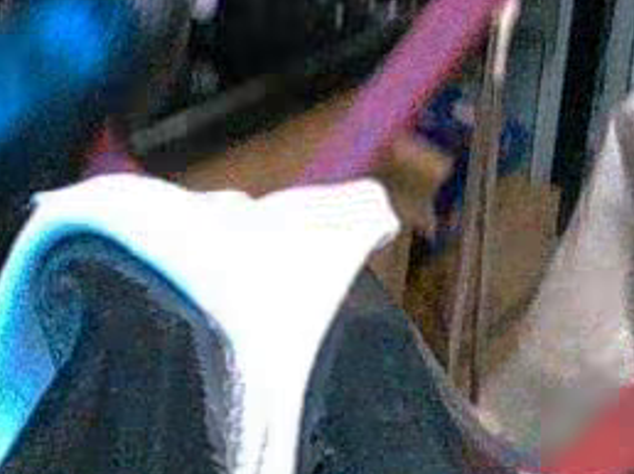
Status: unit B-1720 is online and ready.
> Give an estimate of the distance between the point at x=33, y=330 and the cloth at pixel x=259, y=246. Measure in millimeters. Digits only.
29
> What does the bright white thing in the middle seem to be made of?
Probably fabric
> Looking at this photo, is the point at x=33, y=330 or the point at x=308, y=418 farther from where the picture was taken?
point at x=33, y=330
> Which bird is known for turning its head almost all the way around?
The owl
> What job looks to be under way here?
Possibly handling cloth or clothing
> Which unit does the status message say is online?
B-1720
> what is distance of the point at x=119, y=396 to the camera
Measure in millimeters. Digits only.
66
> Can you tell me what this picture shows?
It is a blurry close-up of a bright white, cloth-like piece over dark shapes, with a pink bar or strap and brown shapes in a cluttered background.
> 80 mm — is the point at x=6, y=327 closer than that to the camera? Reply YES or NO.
NO
